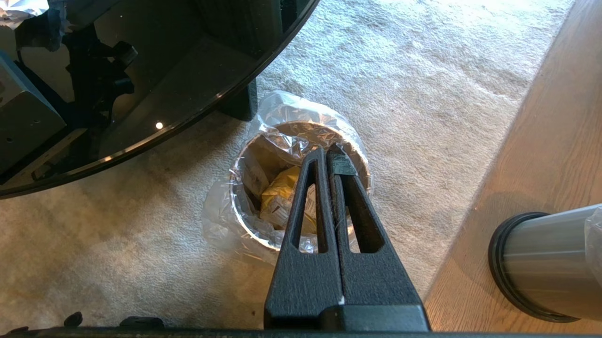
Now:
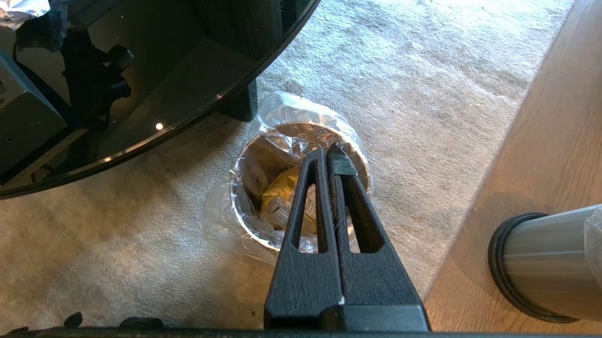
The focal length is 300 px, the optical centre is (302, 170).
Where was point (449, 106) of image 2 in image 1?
[449, 105]
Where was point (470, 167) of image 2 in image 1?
[470, 167]
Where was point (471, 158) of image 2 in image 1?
[472, 157]
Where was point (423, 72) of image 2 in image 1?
[423, 71]
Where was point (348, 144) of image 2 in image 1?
[348, 144]
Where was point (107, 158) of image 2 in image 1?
[107, 158]
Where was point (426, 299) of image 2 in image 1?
[426, 298]
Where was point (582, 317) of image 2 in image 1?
[582, 316]
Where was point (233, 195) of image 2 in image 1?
[233, 195]
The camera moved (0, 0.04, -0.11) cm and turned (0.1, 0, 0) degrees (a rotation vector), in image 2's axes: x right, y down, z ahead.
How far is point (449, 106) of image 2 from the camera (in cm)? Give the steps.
Match in image 1: (449, 105)
Lens distortion: small
Corrected for the turn = (449, 105) rotated by (-0.1, 0, 0) degrees = (449, 106)
Shift in x = 449 - 449 = 0 px, too small to triangulate
Depth ≈ 76.9 cm
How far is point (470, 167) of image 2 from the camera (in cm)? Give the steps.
Match in image 1: (470, 167)
Lens distortion: small
Corrected for the turn = (470, 167) rotated by (-0.1, 0, 0) degrees = (470, 168)
Shift in y = 168 - 167 = 1 px, too small to triangulate
Depth ≈ 71.4 cm
